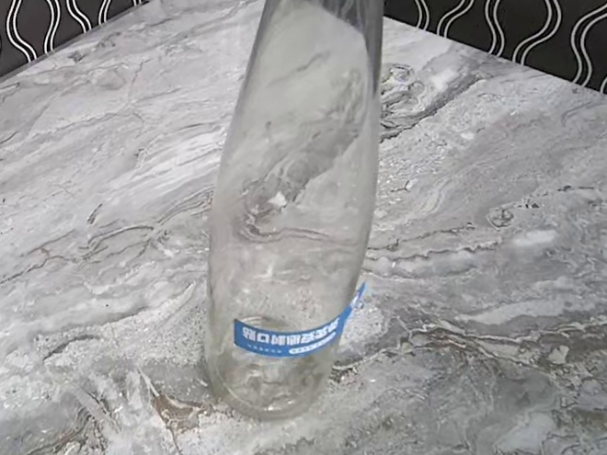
[INFO] depth of point 570,28: 0.702 m
[INFO] nearer item, point 379,312 vs point 29,151: Point 379,312
[INFO] farther object (point 531,71 | point 356,417): Point 531,71
[INFO] point 418,39 camera depth: 0.702 m
